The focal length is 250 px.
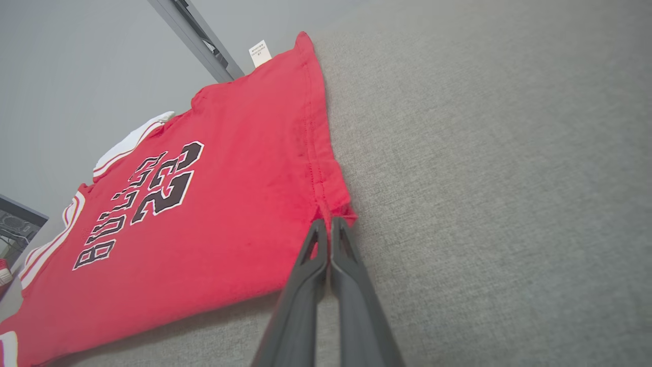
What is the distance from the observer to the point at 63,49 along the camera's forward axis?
54.7cm

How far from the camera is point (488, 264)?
9.7 cm

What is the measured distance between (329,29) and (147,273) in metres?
0.320

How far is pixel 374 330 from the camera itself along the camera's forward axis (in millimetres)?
57

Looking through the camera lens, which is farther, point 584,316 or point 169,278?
point 169,278

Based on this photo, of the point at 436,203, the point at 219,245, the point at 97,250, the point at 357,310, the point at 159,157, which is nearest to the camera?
the point at 357,310

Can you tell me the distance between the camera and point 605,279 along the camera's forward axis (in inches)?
3.07

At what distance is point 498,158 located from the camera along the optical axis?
0.380 feet

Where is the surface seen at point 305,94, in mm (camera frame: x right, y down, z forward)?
(-17, -93, 211)

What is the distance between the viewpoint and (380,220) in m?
0.126

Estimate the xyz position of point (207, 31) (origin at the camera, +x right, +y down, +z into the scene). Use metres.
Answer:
(-0.273, -0.400, 0.568)

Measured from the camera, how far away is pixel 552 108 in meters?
0.116

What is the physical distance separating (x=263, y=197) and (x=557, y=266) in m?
0.150

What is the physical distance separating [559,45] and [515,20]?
4.4cm

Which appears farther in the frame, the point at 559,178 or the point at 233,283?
the point at 233,283

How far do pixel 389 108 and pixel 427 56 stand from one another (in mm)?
56

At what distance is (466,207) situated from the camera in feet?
0.365

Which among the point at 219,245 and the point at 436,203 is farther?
the point at 219,245

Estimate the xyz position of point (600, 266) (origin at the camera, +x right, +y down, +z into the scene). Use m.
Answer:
(0.092, 0.021, 0.080)

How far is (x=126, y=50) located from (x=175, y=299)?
70.5cm

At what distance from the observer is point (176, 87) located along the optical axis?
2.128 ft

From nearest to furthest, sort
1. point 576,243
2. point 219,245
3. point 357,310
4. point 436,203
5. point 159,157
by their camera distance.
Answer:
1. point 357,310
2. point 576,243
3. point 436,203
4. point 219,245
5. point 159,157

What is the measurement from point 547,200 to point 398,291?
0.070 meters
